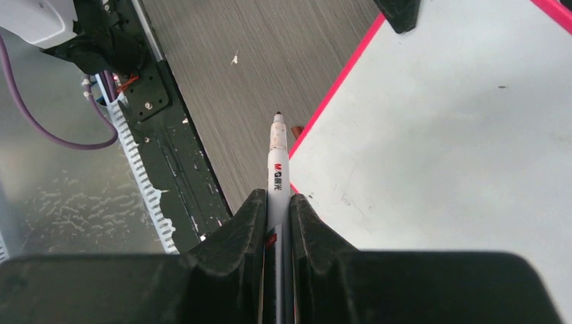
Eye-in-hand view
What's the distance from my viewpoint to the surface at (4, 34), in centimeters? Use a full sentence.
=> The surface at (4, 34) appears at a camera distance of 59.4 centimeters.
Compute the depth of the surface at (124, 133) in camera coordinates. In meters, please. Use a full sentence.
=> Along the camera's viewing axis, the surface at (124, 133) is 0.518 meters out.
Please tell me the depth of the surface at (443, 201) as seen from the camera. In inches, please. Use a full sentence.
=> Relative to the camera, the surface at (443, 201) sits at a depth of 10.2 inches.
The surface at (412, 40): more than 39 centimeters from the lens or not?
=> No.
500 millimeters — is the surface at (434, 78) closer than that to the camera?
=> Yes.
